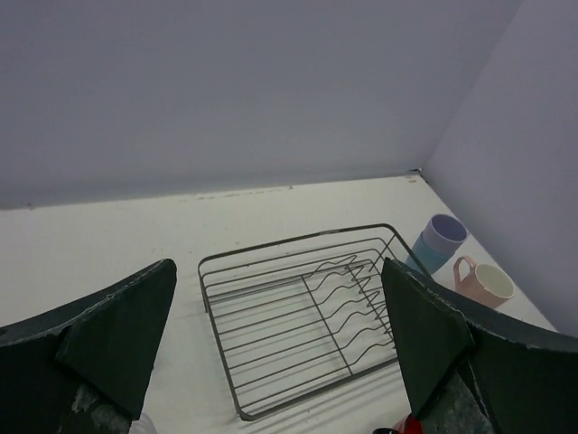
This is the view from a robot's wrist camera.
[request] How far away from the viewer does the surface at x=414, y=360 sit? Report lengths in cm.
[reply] 11.6 cm
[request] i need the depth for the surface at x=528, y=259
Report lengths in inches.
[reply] 34.4 in
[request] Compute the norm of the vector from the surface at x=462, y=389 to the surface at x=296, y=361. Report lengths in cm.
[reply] 55.0 cm
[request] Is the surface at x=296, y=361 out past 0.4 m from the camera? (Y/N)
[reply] Y
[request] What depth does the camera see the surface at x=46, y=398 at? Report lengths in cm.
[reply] 7.6 cm
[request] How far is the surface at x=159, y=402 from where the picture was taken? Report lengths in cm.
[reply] 50.8 cm
